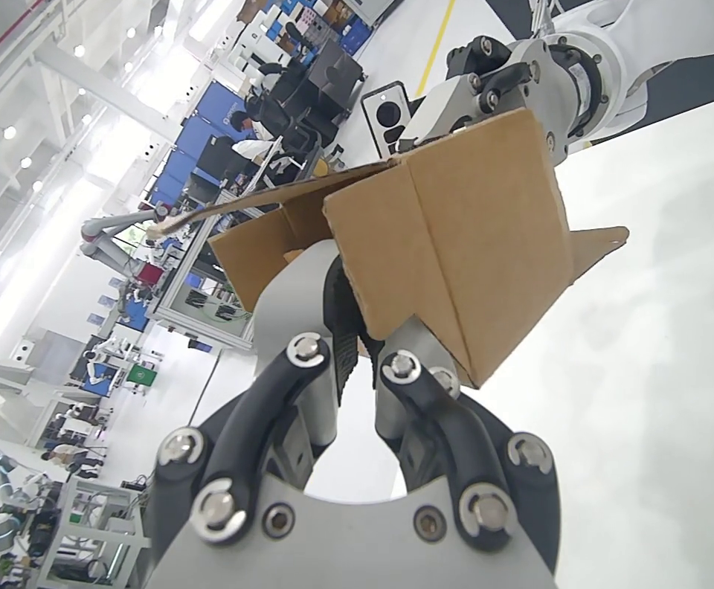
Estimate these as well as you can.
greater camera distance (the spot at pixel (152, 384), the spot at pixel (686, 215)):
the spot at pixel (152, 384)
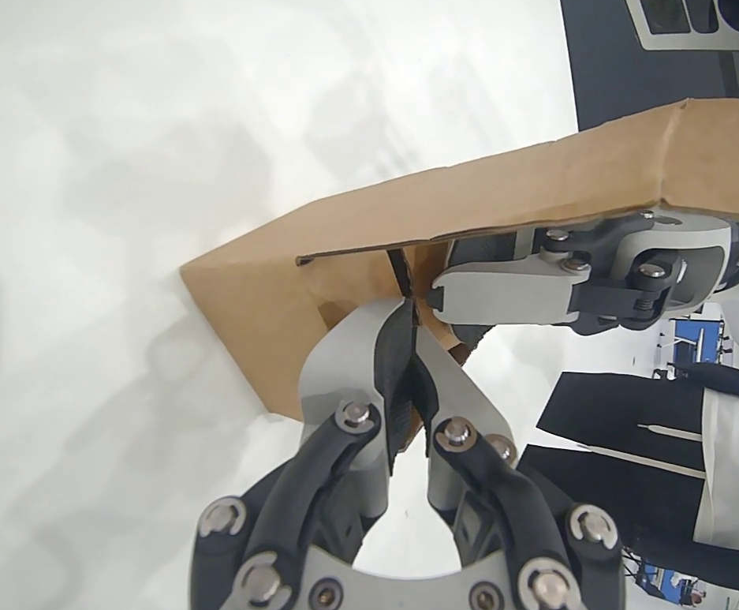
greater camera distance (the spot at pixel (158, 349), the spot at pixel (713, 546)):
the spot at pixel (713, 546)
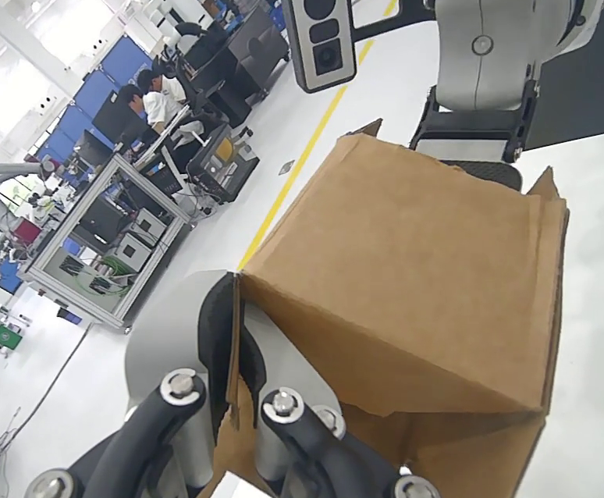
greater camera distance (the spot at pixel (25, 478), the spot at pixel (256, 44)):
the spot at pixel (256, 44)
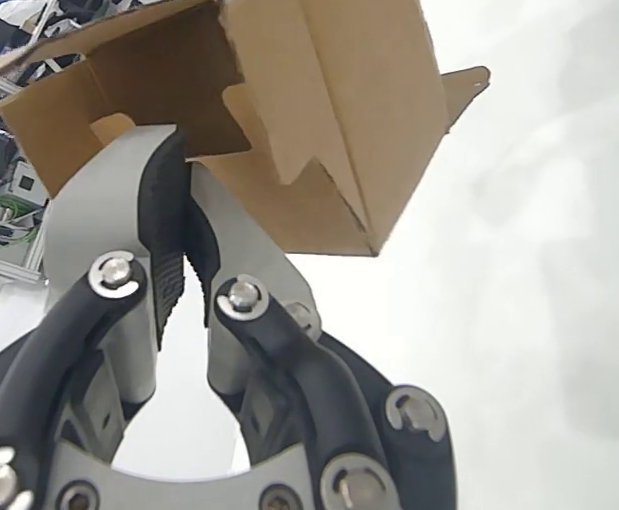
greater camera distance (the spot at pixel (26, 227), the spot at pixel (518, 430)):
the spot at pixel (26, 227)
